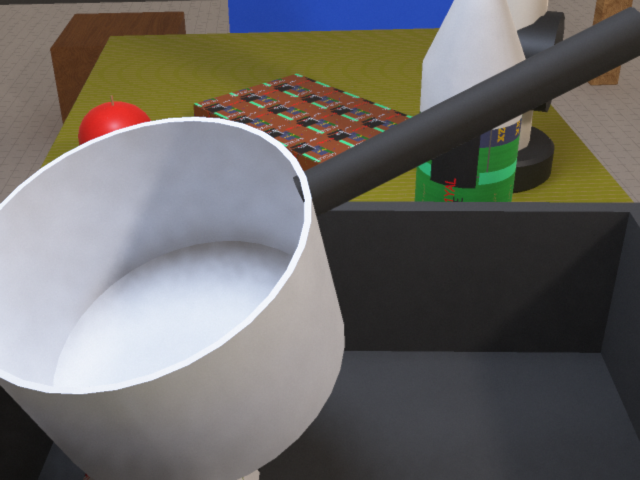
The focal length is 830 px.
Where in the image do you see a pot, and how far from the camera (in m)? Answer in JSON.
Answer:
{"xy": [199, 260], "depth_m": 0.493}

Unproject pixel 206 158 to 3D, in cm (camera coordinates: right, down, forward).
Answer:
(-6.2, -4.4, 45.2)

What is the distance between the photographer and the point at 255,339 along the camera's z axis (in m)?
0.340

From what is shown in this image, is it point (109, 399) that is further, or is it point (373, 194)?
point (373, 194)

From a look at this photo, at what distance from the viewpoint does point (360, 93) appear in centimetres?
108.5

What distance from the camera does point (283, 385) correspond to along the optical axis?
0.371 metres

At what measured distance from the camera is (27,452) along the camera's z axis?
0.485 m

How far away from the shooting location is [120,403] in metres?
0.331

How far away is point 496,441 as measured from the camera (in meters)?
0.528

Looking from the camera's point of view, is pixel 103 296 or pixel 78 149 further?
pixel 103 296

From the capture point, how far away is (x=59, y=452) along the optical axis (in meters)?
0.522

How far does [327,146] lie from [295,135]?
46mm

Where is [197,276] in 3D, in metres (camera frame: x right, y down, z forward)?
(-0.072, 0.021, 0.484)

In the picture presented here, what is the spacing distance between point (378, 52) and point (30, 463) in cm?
89.1

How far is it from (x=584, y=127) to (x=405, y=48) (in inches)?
84.59

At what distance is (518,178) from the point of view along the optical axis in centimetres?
82.2

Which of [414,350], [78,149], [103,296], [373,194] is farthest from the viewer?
[373,194]

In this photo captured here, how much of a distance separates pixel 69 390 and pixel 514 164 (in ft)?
1.324
